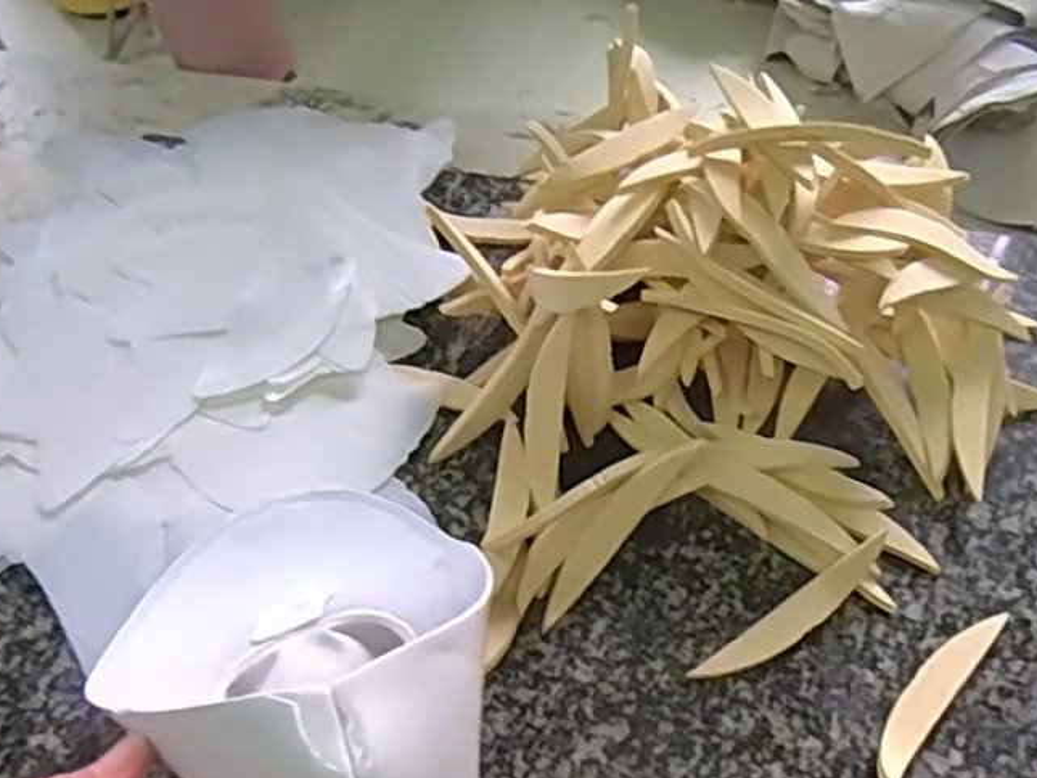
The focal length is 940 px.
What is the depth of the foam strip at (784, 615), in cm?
35.3
